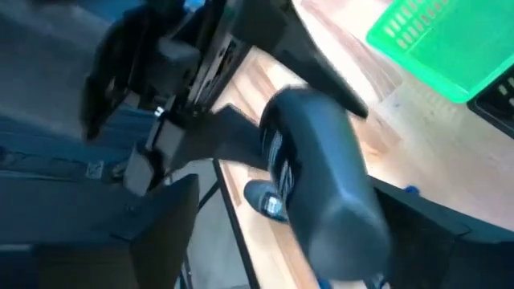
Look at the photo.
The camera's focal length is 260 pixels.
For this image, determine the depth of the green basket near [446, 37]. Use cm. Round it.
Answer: about 25 centimeters
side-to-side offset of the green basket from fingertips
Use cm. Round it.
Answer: right: 17 centimeters
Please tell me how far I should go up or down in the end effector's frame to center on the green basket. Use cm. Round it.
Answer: up: 6 centimeters
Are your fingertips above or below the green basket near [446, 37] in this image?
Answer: below
